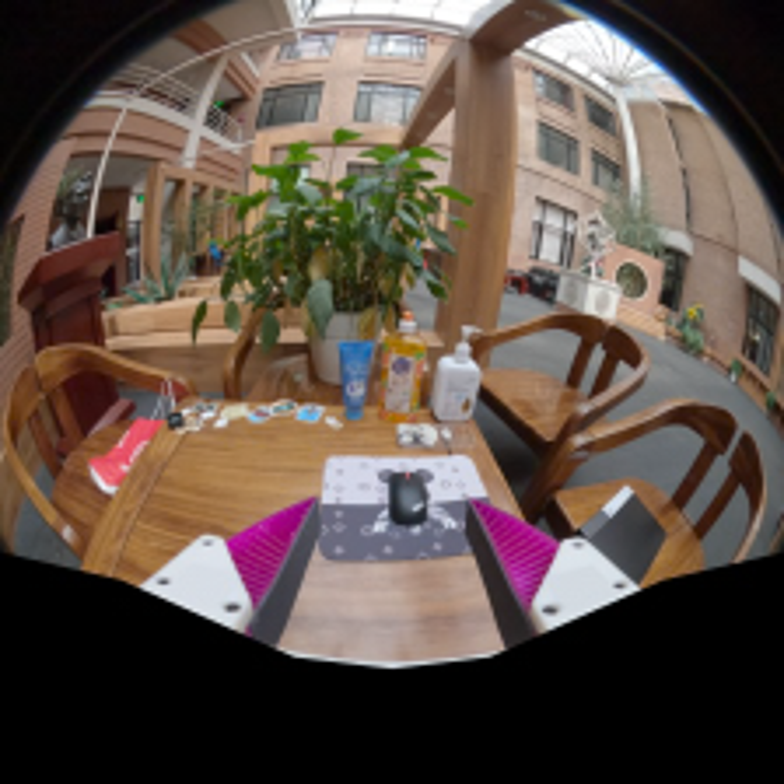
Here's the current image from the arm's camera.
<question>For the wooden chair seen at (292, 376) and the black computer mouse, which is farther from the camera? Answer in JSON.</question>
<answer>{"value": "wooden chair"}</answer>
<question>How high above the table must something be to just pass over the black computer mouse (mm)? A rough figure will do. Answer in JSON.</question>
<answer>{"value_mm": 29}</answer>
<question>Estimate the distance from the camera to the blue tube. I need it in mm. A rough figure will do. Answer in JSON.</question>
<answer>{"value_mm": 570}</answer>
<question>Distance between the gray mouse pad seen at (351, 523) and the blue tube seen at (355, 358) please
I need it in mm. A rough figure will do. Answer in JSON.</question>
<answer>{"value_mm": 301}</answer>
